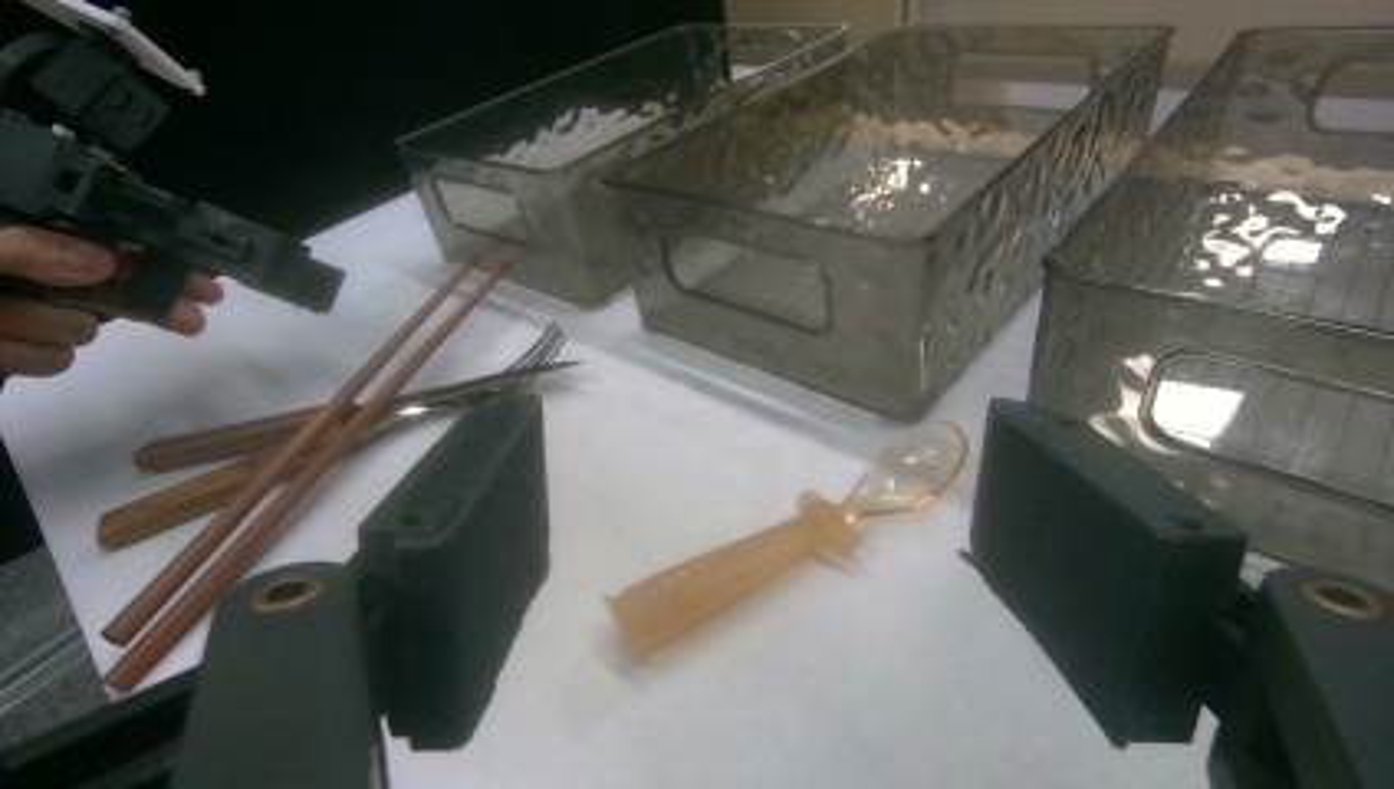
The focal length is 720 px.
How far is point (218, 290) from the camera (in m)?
0.335
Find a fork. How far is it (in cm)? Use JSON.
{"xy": [202, 494], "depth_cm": 28.9}
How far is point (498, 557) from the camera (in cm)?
8.3
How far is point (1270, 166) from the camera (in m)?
0.358
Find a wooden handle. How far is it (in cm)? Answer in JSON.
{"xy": [688, 593], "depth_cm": 20.7}
